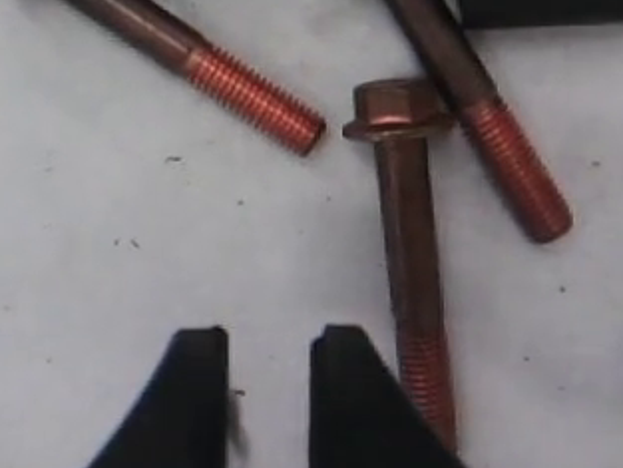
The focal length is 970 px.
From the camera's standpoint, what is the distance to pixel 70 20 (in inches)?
7.78

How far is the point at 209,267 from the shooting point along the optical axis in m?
0.208

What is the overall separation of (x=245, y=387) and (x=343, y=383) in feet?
0.376

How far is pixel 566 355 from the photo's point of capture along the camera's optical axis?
0.210 metres

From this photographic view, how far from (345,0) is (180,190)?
0.052 m

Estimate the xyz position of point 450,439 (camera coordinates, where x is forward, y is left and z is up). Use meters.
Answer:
(0.204, -0.027, -0.040)

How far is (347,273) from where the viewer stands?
208mm

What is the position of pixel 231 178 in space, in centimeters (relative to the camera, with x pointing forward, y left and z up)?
(20.4, 1.7, 1.2)

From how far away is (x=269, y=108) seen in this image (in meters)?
0.186

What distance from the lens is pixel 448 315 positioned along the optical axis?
20.9 centimetres

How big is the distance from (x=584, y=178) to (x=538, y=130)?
0.044 feet

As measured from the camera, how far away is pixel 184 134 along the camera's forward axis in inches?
7.95

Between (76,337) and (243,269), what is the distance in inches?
1.55

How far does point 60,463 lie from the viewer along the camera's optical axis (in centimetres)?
21.9

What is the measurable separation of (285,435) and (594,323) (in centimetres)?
6.8

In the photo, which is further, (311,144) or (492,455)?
(492,455)

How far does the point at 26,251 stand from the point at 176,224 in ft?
0.108

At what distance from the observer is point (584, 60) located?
196 mm

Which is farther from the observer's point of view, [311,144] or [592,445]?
[592,445]

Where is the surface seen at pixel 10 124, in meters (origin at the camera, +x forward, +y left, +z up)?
(0.203, 0.064, 0.023)

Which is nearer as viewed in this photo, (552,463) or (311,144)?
(311,144)
